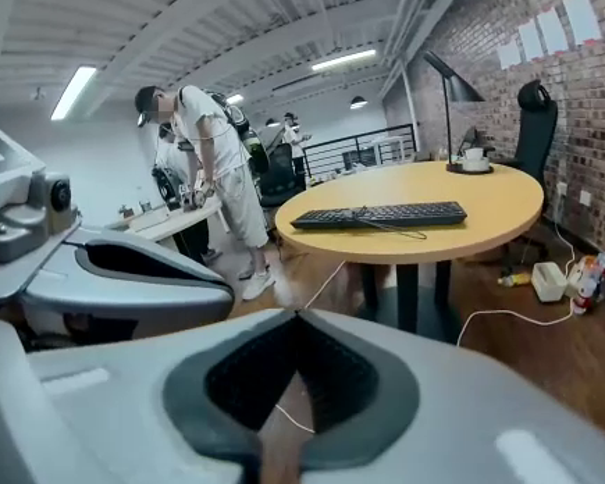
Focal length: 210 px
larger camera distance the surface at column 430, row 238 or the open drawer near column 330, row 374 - not visible
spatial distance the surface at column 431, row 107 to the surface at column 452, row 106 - 0.97 metres
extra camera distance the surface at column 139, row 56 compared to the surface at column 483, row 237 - 1.17 metres
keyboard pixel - column 380, row 217
